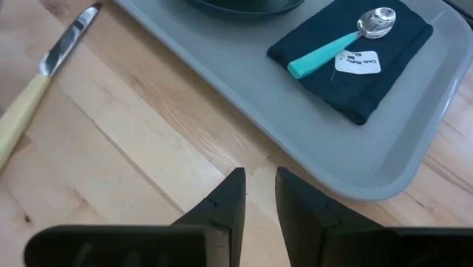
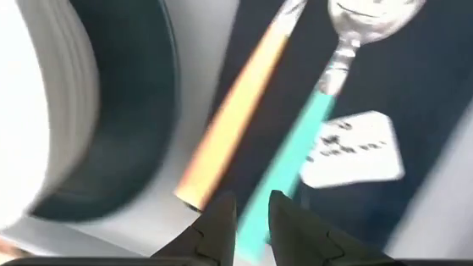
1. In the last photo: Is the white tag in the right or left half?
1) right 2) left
1)
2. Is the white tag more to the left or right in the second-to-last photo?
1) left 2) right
2)
